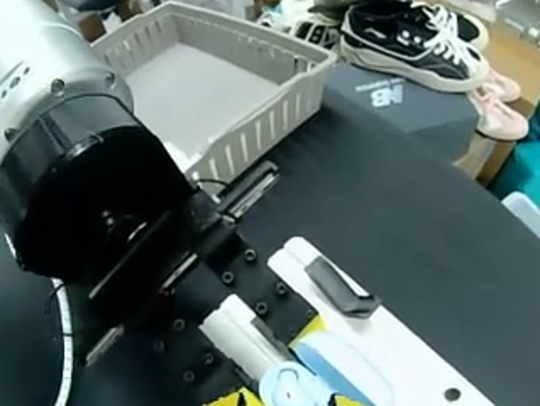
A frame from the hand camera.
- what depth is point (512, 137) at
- 0.672 m
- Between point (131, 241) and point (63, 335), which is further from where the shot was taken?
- Point (63, 335)
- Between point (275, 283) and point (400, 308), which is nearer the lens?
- Point (275, 283)
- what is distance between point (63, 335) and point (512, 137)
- 0.889 m
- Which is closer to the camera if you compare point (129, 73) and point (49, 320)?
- Point (49, 320)
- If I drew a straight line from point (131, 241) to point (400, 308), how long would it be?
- 0.238 m
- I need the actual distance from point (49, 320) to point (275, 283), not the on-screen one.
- 0.305 m
